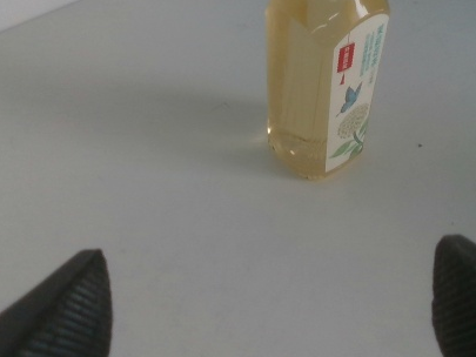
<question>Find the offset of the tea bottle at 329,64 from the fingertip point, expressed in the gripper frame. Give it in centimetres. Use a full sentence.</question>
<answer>Relative to the gripper's fingertips, the tea bottle at 329,64 is positioned 3.6 centimetres right, 0.7 centimetres up and 19.7 centimetres forward.</answer>
